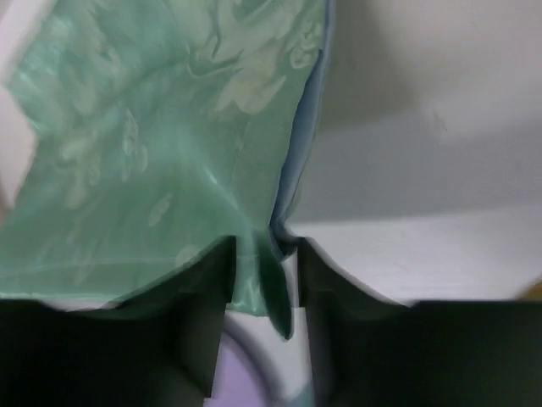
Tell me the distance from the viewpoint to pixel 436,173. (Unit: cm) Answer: 22.5 centimetres.
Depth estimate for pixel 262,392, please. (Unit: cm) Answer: 36.5 centimetres.
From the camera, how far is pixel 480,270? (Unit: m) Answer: 0.224 metres.
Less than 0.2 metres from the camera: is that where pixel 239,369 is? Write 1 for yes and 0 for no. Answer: 0
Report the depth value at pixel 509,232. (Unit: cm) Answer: 20.9 centimetres.
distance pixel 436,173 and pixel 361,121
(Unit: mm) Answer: 64 millimetres.
